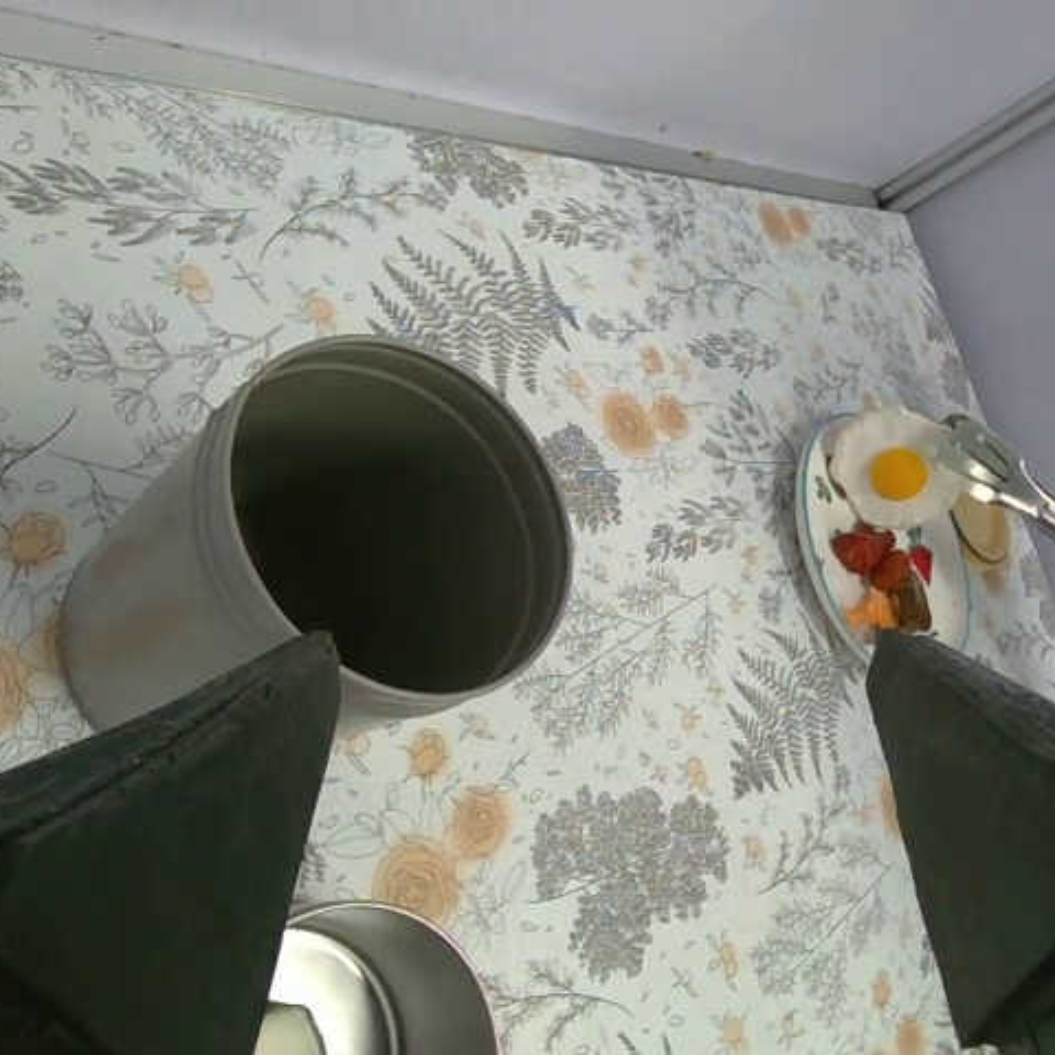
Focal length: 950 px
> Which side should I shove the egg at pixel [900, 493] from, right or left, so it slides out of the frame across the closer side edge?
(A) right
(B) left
B
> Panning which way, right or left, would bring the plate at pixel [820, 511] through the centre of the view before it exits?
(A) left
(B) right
B
